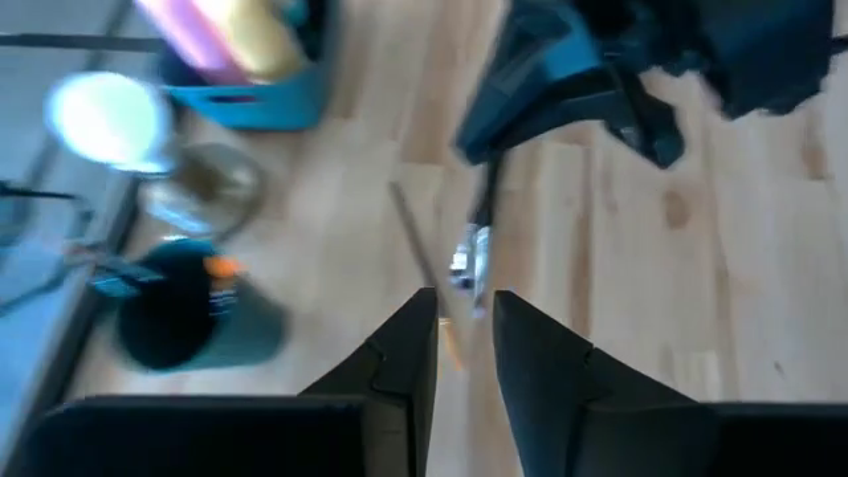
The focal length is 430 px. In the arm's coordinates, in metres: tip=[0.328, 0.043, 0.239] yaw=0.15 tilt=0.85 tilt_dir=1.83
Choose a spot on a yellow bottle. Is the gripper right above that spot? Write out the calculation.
Yellow bottle: at (260, 40)
Going straight down, the gripper lands at: (482, 415)
Offset right in the image ~ -0.150 m
Offset up in the image ~ 0.256 m
Image right, in the arm's axes = (cos(yaw), sin(yaw)) = (cos(0.15), sin(0.15)) = (0.989, 0.149)
Image up, in the arm's axes = (-sin(yaw), cos(yaw)) = (-0.149, 0.989)
Move = offset right * image right + offset up * image up = -0.150 * (0.989, 0.149) + 0.256 * (-0.149, 0.989) = (-0.186, 0.231) m
Target = tip + move = (0.328, 0.043) + (-0.186, 0.231) = (0.142, 0.274) m
Distance to move = sqrt((-0.186)**2 + 0.231**2) = 0.297 m
Lined up (within 0.02 m)? 0.297 >= 0.02, so no
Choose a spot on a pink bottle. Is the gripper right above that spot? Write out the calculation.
Pink bottle: at (199, 40)
Going straight down, the gripper lands at: (482, 415)
Offset right in the image ~ -0.200 m
Offset up in the image ~ 0.262 m
Image right, in the arm's axes = (cos(yaw), sin(yaw)) = (cos(0.15), sin(0.15)) = (0.989, 0.149)
Image up, in the arm's axes = (-sin(yaw), cos(yaw)) = (-0.149, 0.989)
Move = offset right * image right + offset up * image up = -0.200 * (0.989, 0.149) + 0.262 * (-0.149, 0.989) = (-0.237, 0.229) m
Target = tip + move = (0.328, 0.043) + (-0.237, 0.229) = (0.091, 0.272) m
Distance to move = sqrt((-0.237)**2 + 0.229**2) = 0.330 m
Lined up (within 0.02 m)? 0.330 >= 0.02, so no
